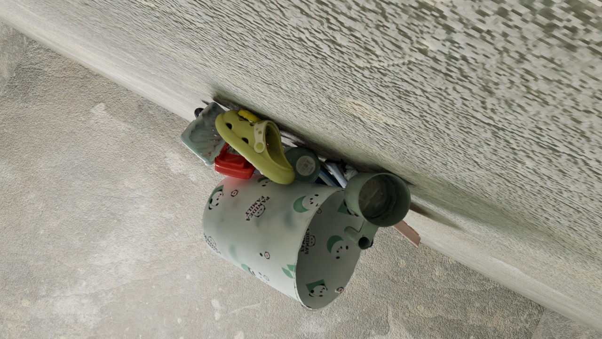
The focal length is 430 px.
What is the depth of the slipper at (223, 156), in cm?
111.9
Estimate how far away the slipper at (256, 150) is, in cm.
78.2
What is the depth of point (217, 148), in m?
0.842
